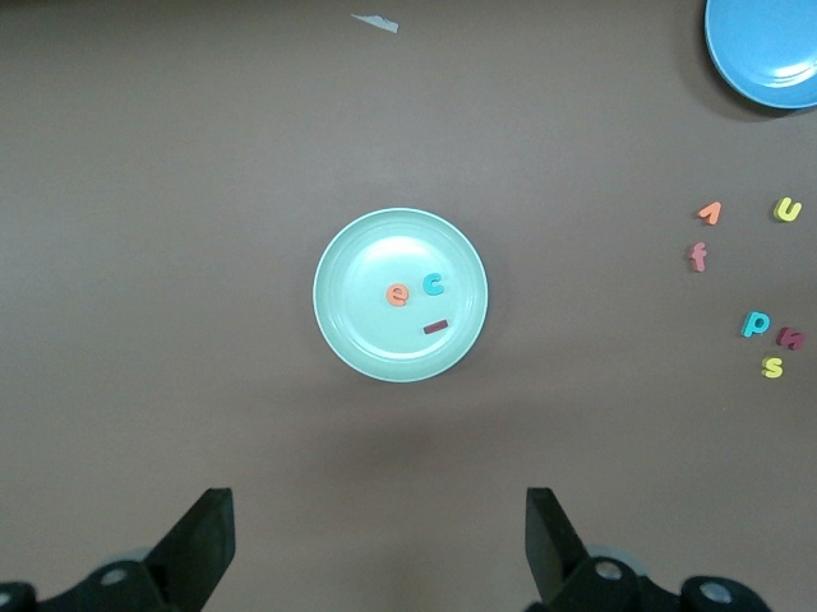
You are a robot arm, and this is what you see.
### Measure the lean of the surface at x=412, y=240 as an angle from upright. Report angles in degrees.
84 degrees

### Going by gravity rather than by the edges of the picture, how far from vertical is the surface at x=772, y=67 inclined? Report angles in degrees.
89 degrees

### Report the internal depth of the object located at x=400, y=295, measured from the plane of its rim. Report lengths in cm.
1.8 centimeters

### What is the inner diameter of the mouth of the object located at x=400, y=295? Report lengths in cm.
18.5 centimeters

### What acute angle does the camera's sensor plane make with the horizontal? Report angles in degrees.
5 degrees

